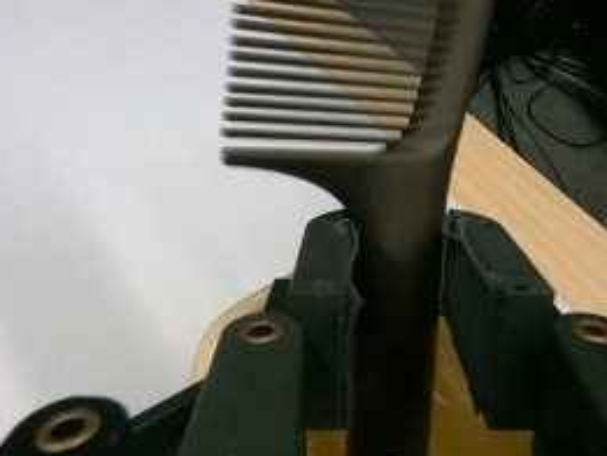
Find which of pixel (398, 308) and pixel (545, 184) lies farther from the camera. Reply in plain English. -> Between pixel (398, 308) and pixel (545, 184), the more distant from the lens is pixel (545, 184).
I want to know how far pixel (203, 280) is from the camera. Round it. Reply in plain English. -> In camera coordinates, pixel (203, 280) has a depth of 0.24 m.
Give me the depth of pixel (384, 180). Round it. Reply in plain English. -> The depth at pixel (384, 180) is 0.09 m.
